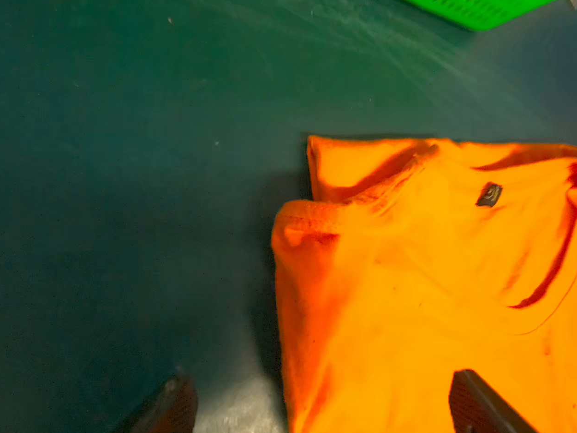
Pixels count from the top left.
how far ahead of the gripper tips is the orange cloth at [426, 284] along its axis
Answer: 70 mm
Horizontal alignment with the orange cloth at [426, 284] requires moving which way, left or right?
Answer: Right
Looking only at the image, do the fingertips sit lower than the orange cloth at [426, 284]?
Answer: Yes
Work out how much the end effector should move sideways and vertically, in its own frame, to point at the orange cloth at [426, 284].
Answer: Right: 57 mm, then down: 37 mm
